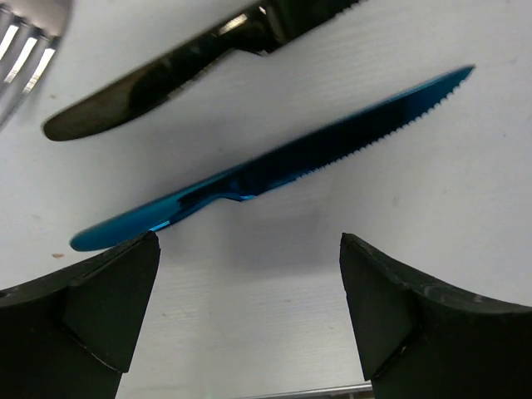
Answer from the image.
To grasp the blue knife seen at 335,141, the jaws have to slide right.
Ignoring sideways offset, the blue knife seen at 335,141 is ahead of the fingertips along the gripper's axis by 3.7 centimeters.
